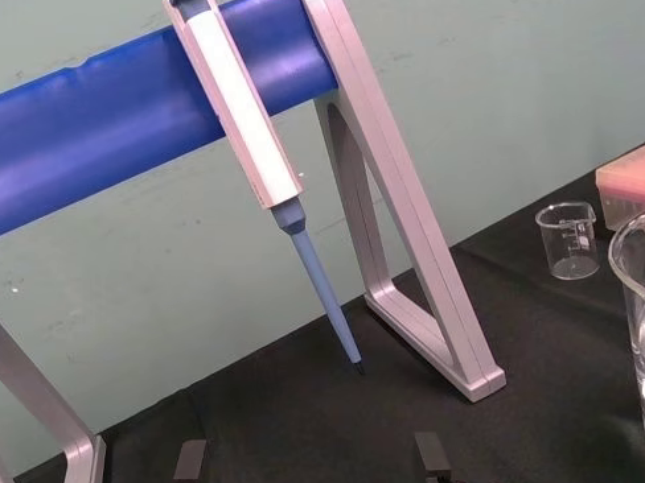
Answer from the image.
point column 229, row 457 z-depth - 34 cm
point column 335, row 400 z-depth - 35 cm
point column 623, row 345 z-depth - 30 cm
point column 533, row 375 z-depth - 31 cm
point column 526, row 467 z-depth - 26 cm
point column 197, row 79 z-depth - 28 cm
